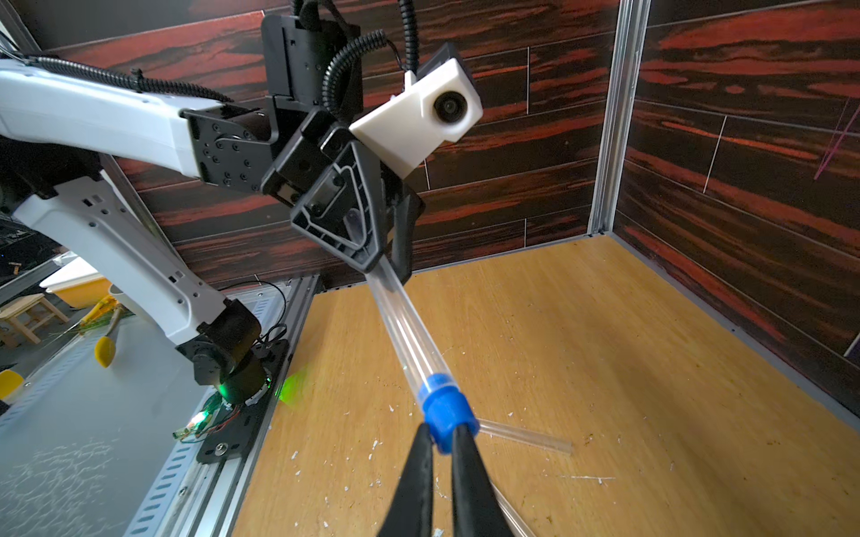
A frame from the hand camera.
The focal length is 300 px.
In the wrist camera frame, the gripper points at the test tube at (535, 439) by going down.
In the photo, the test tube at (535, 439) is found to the right of the gripper.
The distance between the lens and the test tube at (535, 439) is 37cm.
